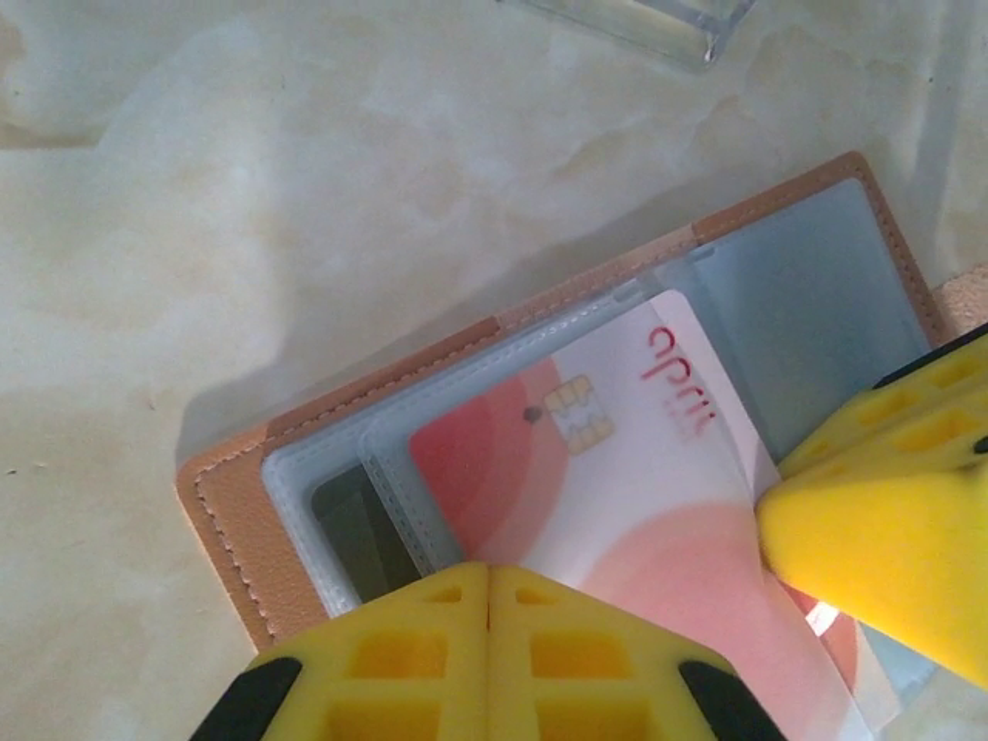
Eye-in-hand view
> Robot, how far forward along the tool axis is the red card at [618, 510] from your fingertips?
1.2cm
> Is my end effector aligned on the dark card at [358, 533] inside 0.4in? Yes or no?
no
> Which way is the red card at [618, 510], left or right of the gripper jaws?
right
